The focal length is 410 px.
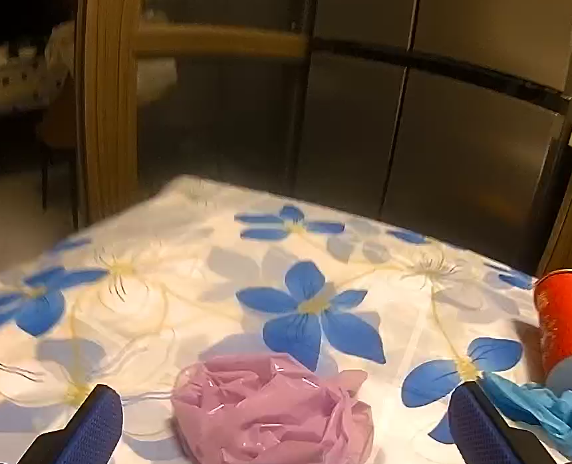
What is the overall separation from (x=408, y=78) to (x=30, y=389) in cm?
90.0

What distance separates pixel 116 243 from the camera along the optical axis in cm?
31.9

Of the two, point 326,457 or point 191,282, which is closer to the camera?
point 326,457

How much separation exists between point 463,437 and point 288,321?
0.161 metres

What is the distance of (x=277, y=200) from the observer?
0.444 meters

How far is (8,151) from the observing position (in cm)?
206.0

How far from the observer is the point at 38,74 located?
164.8cm

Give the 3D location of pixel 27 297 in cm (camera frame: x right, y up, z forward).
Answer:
(-17.5, -4.0, 23.6)

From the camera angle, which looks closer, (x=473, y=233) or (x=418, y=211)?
(x=473, y=233)

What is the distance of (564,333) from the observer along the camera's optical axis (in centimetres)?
20.3

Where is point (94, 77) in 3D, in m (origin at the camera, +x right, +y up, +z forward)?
(-0.427, 0.361, 0.815)

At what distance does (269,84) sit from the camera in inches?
46.54

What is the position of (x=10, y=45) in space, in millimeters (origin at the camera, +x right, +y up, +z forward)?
(-1469, 1061, 1691)

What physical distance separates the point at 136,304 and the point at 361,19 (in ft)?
3.044

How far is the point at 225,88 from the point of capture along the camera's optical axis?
1.104m

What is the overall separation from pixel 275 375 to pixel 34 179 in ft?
8.197

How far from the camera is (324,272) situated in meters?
0.309

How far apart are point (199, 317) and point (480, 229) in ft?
2.346

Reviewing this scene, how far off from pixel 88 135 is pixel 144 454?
0.880 metres

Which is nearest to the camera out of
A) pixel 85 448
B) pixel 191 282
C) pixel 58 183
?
pixel 85 448

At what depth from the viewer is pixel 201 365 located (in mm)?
173

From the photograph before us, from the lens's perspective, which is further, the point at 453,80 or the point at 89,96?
the point at 89,96

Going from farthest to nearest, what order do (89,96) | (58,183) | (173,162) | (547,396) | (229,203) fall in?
1. (58,183)
2. (173,162)
3. (89,96)
4. (229,203)
5. (547,396)
